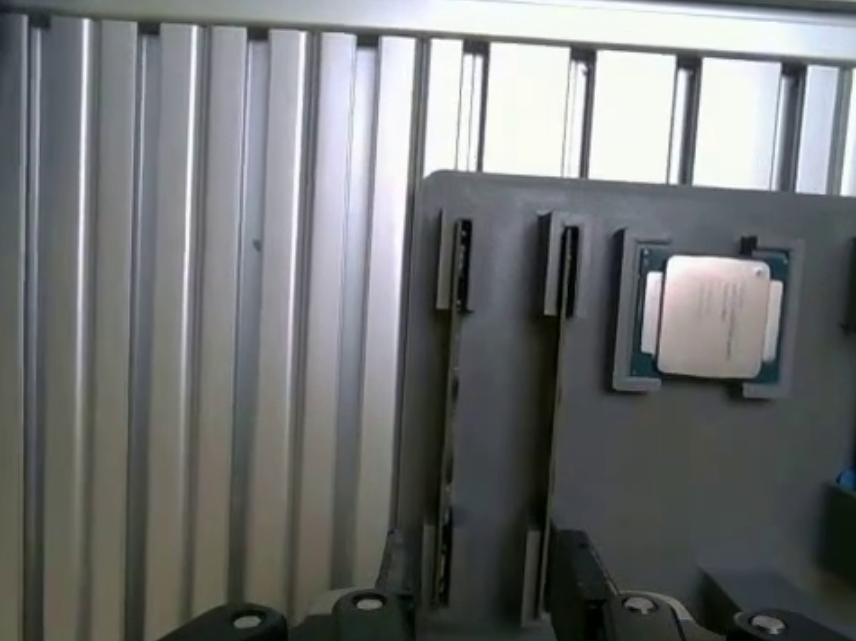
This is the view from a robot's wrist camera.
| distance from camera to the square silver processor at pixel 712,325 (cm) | 25 |
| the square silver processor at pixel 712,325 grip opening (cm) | 4 |
